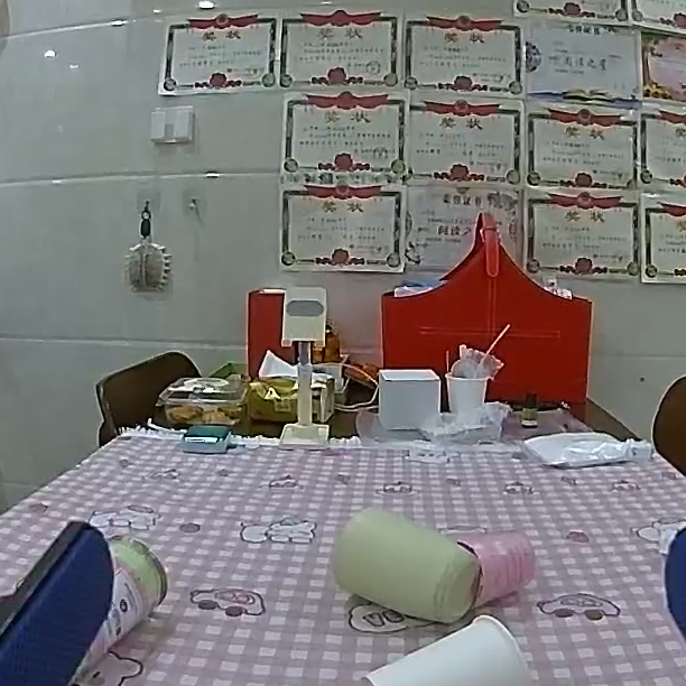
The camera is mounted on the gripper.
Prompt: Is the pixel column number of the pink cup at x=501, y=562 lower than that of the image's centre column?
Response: no

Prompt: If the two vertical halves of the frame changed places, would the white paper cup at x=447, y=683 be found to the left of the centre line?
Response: yes

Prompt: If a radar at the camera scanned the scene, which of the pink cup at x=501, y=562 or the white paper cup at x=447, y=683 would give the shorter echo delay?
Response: the white paper cup

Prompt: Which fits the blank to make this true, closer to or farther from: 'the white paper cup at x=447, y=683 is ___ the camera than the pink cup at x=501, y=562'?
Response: closer to

